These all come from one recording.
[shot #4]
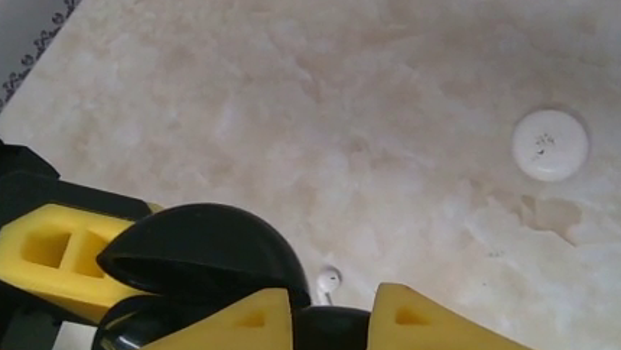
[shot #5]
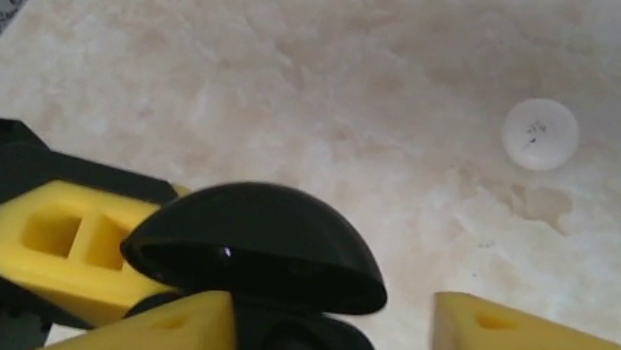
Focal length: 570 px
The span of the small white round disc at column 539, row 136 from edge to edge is 49 mm.
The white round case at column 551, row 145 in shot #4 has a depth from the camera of 376 mm.
